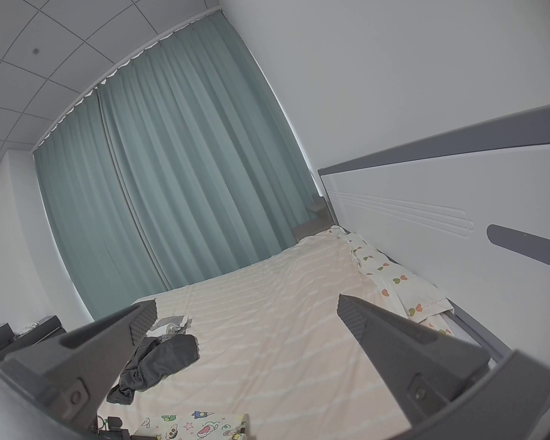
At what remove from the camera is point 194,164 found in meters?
1.600

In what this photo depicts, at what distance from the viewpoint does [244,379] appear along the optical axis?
1.615ft

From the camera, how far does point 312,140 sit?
1234 millimetres

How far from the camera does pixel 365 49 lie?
36.9 cm

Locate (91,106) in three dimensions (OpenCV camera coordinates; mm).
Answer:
(-2121, -1333, 1403)

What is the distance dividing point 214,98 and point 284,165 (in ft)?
2.967

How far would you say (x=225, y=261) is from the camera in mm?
1751

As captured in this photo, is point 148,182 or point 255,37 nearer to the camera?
point 255,37

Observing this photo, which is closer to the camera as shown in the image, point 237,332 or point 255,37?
point 237,332

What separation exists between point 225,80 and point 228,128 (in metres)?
0.485

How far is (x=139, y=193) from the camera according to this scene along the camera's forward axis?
5.277 ft

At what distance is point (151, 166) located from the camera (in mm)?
1574

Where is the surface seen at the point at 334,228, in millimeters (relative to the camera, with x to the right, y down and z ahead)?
(436, 67, 1404)

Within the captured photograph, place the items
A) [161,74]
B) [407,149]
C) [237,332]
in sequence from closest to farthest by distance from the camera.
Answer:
[407,149], [237,332], [161,74]

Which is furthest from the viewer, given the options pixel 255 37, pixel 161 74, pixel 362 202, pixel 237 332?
pixel 161 74

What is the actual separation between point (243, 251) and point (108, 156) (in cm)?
175.9

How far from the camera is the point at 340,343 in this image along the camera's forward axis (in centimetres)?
45.9

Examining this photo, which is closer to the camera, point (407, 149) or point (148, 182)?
point (407, 149)

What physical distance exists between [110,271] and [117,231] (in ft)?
1.741

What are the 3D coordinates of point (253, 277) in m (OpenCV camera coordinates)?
(-0.133, 0.377, 1.234)

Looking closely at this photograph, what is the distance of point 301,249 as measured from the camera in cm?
130.1

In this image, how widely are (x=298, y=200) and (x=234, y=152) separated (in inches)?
27.90

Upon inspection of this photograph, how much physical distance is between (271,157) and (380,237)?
1.166 meters
